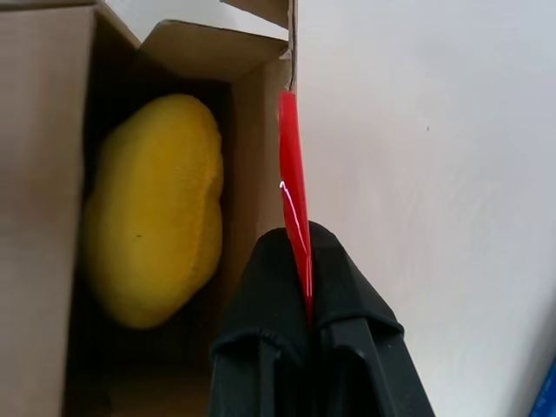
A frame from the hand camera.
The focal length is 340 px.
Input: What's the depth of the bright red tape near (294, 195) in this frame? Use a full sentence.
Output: The photo places the bright red tape near (294, 195) at a depth of 3 in.
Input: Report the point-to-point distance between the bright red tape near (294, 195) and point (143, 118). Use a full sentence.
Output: The estimated distance from point (143, 118) to the bright red tape near (294, 195) is 3 in.
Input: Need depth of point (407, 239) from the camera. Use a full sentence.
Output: The distance from the camera to point (407, 239) is 7 in.
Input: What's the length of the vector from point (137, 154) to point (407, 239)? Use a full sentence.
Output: The estimated distance from point (407, 239) to point (137, 154) is 6 in.
